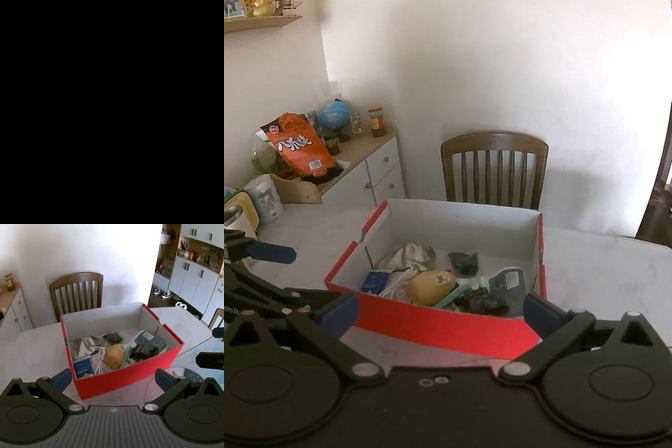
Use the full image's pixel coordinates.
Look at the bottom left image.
How much further away from here is the jar at (9,282) than the grey pouch at (151,341)? Give it in cm.
It's 29.3 cm farther away.
How much further away from here is the wooden chair at (76,278) than the blue pack at (82,367)? Give it in cm.
It's 60.5 cm farther away.
How much further away from here is the point at (94,323) than the red cardboard box at (125,379)? Give it in cm.
It's 12.5 cm farther away.
How much further away from here is the point at (162,248) than the point at (118,362)? Give it in cm.
It's 201.0 cm farther away.
How much further away from here is the point at (175,296) than the point at (129,250)? Give it in cm.
It's 147.6 cm farther away.
Give the depth of the point at (22,279) relative to the camera. Give it in cm.
About 75.9 cm from the camera.
Report the depth value at the point at (46,265). Give it in cm.
I'd say 78.7 cm.
